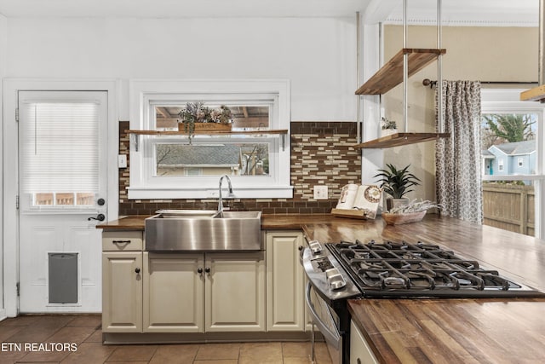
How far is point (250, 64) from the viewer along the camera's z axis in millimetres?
3143

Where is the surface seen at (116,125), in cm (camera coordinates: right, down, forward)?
(-132, -47, 311)

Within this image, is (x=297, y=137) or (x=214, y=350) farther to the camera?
(x=297, y=137)

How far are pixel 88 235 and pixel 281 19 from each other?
2473 millimetres

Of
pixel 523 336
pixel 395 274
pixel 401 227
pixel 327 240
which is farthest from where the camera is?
pixel 401 227

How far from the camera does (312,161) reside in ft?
10.3

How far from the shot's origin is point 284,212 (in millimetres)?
3145

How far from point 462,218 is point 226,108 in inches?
84.9

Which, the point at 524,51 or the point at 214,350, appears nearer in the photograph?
the point at 214,350

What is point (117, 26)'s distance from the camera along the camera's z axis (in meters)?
3.12

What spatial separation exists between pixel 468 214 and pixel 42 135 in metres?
3.64

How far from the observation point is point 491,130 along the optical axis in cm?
332

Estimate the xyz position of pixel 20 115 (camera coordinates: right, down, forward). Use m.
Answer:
(-2.14, -0.56, 3.12)

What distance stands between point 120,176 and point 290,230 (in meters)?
1.56

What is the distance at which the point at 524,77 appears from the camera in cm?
321

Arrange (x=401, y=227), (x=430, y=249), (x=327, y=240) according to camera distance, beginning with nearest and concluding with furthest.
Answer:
(x=430, y=249) < (x=327, y=240) < (x=401, y=227)

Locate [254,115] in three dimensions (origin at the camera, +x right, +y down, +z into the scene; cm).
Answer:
(-16, -58, 321)

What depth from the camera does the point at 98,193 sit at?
3.14m

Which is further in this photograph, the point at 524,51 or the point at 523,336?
the point at 524,51

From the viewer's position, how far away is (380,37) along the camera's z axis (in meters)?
3.05

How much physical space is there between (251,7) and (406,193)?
197 cm

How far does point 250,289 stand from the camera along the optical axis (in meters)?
2.60

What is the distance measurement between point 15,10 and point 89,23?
0.55 metres
